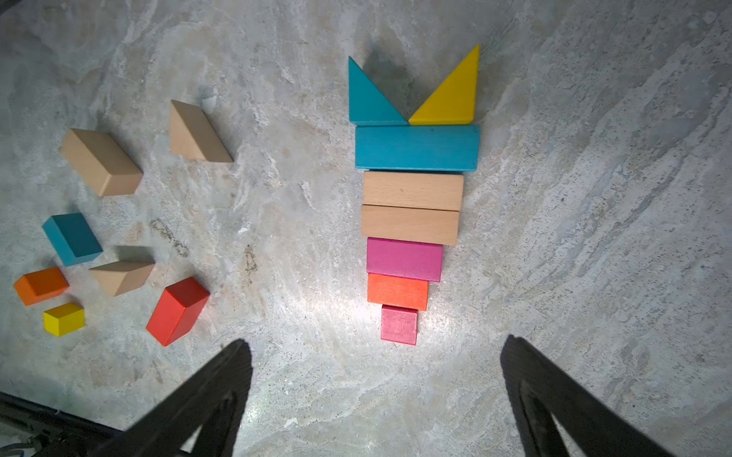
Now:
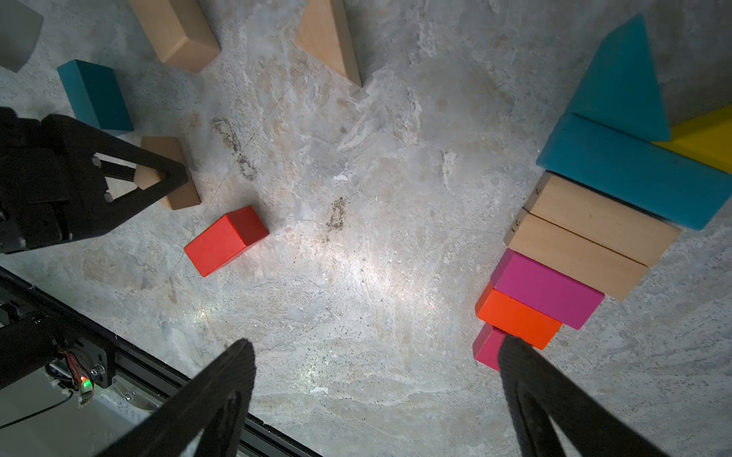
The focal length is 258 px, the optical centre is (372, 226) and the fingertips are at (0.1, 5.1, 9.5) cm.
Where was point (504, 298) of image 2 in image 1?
[381, 278]
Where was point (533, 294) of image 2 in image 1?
[395, 266]
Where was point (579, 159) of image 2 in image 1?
[373, 154]
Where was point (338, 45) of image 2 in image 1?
[195, 143]
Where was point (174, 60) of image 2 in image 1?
[109, 192]
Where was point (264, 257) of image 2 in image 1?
[212, 315]
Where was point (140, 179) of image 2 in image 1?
[113, 286]
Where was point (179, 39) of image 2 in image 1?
[106, 178]
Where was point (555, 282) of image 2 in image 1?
[406, 249]
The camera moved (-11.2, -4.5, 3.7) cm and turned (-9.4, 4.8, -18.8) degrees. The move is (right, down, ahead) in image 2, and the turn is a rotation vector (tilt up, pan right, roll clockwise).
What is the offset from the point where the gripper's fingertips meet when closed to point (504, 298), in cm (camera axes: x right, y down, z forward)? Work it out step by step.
Match in image 1: (381, 278)
Lens distortion: small
Without the rotation = (381, 278) rotated by (9.4, -4.8, 18.8) degrees = (350, 232)
Disparity in x = 350 - 504 = -154 px
Pixels from centre = 350 - 372 = -22 px
Depth = (focal length × move right - pixels from centre × move ahead) / disparity = (258 × (-11.2) - (-22) × 3.7) / (-154) = (-2889.6 - (-81.4)) / (-154) = -2808.2 / (-154) = 18.2 cm
Right of the camera ≈ 9.3 cm
Down from the camera ≈ 4.8 cm
Offset = (right, down, depth) - fingertips = (9.3, 4.8, 18.2) - (0.1, 5.1, 9.5) = (9.2, -0.3, 8.7) cm
Would the fingertips close on that exact spot? no
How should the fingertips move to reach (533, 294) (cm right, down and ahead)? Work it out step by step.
Match in image 1: (395, 266)
Lens distortion: small
Without the rotation = (395, 266) rotated by (9.4, -4.8, 18.8) degrees = (366, 226)
Disparity in x = 366 - 533 = -167 px
Pixels from centre = 366 - 372 = -6 px
Depth = (focal length × move right - pixels from centre × move ahead) / disparity = (258 × (-11.2) - (-6) × 3.7) / (-167) = (-2889.6 - (-22.2)) / (-167) = -2867.4 / (-167) = 17.2 cm
Right of the camera ≈ 10.7 cm
Down from the camera ≈ 4.3 cm
Offset = (right, down, depth) - fingertips = (10.7, 4.3, 17.2) - (0.1, 5.1, 9.5) = (10.6, -0.8, 7.7) cm
Would the fingertips close on that exact spot? no
